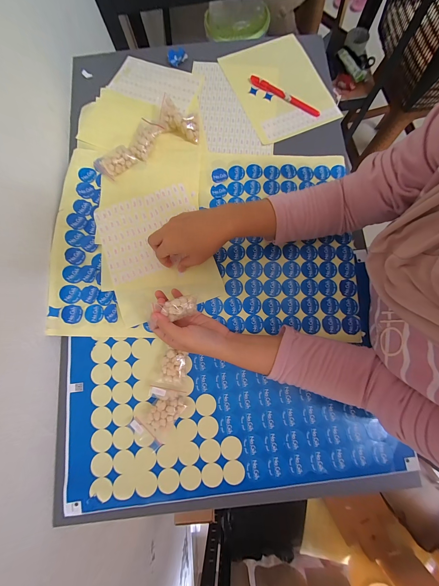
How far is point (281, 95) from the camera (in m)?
0.406
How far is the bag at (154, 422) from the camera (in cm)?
30.8
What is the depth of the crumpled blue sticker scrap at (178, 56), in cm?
42.5
